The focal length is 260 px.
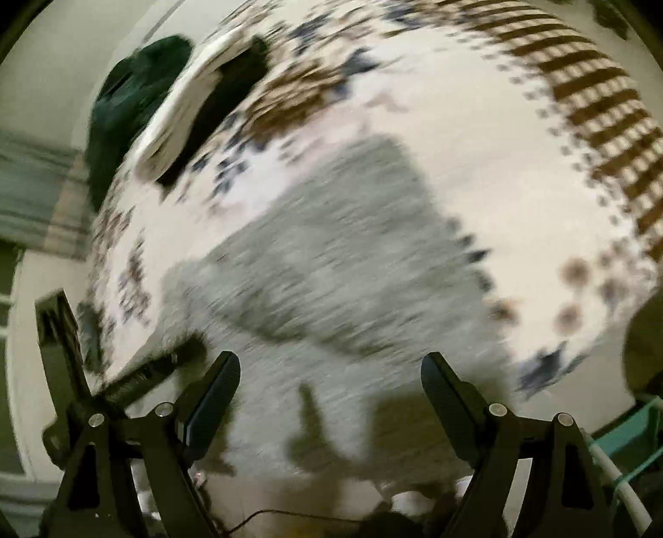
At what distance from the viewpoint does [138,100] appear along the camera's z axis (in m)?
0.62

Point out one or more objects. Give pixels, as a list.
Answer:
- pants (332, 249)
- teal basket (645, 433)

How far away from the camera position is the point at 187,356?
0.17 meters

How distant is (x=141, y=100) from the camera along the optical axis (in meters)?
0.60

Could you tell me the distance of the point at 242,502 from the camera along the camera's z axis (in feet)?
0.45

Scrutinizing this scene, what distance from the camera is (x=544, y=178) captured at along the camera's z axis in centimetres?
8.2

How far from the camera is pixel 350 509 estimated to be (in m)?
0.10
